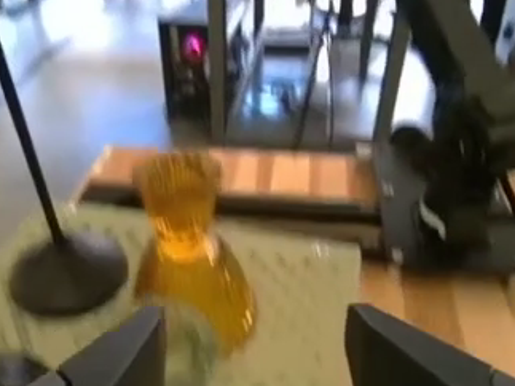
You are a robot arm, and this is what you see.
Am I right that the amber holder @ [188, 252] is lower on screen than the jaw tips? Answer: no
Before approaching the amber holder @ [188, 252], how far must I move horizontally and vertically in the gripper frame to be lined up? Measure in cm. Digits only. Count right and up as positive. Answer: [-2.1, -3.0]
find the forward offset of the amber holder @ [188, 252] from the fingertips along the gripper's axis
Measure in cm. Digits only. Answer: 12.5
